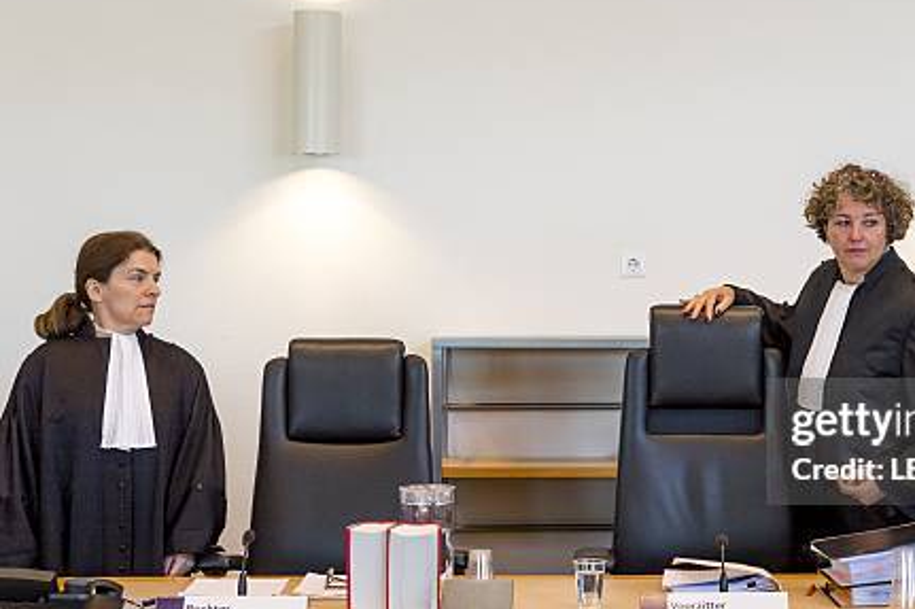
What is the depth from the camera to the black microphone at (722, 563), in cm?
308.6
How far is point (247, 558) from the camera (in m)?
3.102
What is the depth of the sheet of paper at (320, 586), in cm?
323.4
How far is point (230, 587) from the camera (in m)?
3.203
